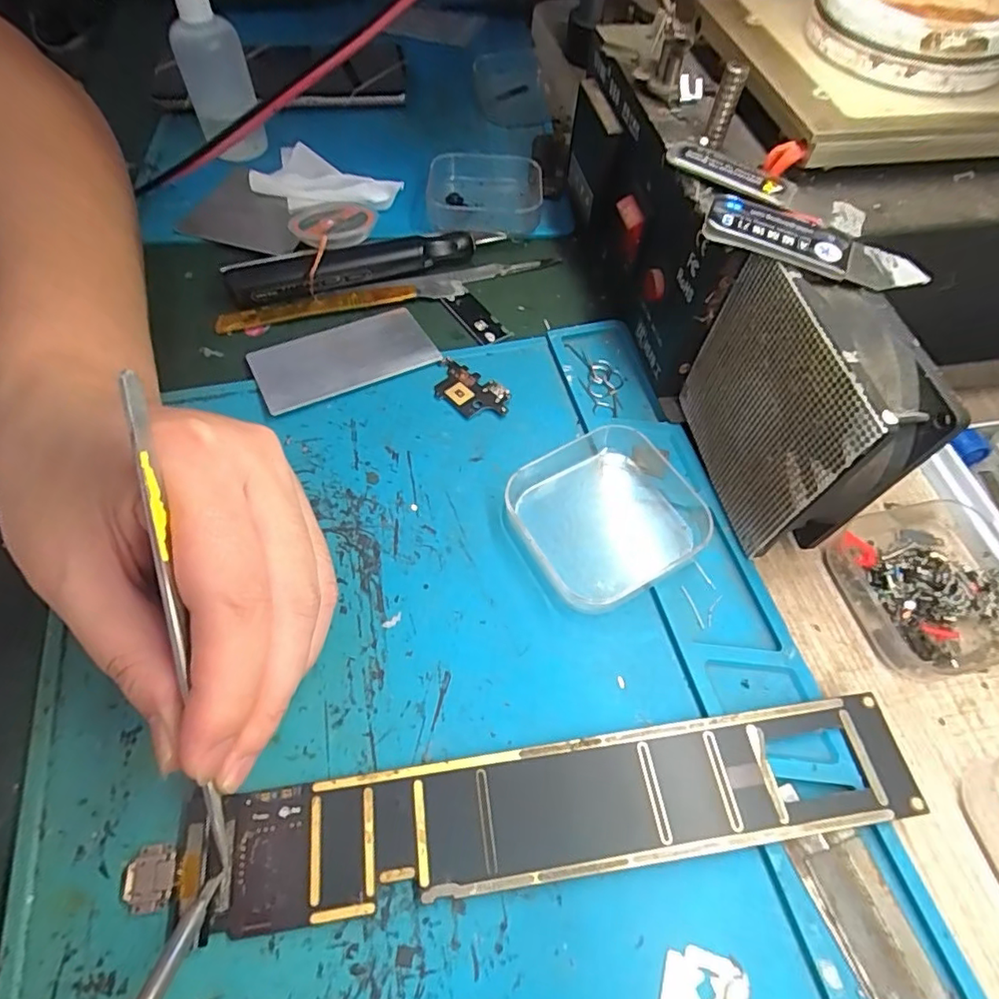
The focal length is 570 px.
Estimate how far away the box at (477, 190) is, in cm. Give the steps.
Endpoints: (426, 195), (543, 195)
Real span: about 6.6 cm
Apparent span = 543 - 426 = 117 px
Depth = focal length * real span / apparent span = 570 * 6.6 / 117 = 32.2 cm
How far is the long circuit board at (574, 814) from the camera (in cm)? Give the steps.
Endpoints: (232, 868), (898, 751)
Real span: about 20.3 cm
Apparent span = sqrt((898 - 232)^2 + (868 - 751)^2) = 676 px
Depth = focal length * real span / apparent span = 570 * 20.3 / 676 = 17.1 cm
